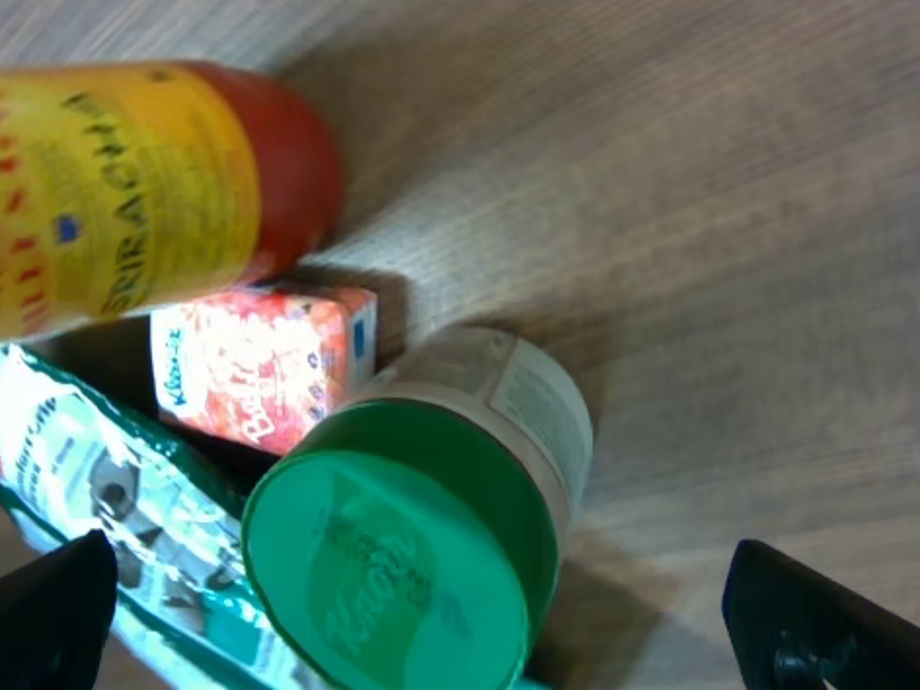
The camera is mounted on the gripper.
Suppose the package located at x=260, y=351 were carried across to the other side of the gripper. Would the gripper then be to the right of it, as the camera sees it?
(A) yes
(B) no
B
If the arms must not cross, with one working from the image's left and the other from its right, which object goes to the right arm, the package or the red sauce bottle located at x=34, y=201?
(A) the red sauce bottle
(B) the package
B
Suppose a radar at the camera lens pinged once. Would the echo off the package arrive before the echo off the red sauce bottle located at x=34, y=201?
(A) yes
(B) no
B
Dragging both straight at the camera, does the package reach it before the red sauce bottle located at x=34, y=201?
(A) no
(B) yes
A
